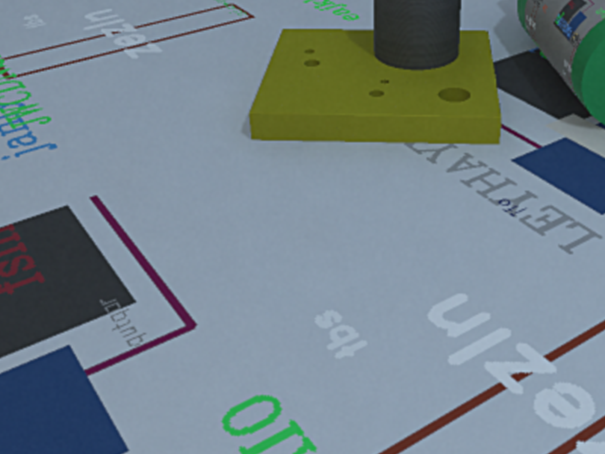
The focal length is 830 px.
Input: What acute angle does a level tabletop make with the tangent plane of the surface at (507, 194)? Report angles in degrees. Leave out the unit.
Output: 0
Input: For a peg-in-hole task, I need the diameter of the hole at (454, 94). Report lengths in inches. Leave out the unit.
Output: 0.7
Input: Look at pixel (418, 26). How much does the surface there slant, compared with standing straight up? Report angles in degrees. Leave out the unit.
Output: 0
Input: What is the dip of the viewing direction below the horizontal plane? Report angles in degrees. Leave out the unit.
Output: 35
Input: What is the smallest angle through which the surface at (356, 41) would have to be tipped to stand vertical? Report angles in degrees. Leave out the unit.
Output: 90
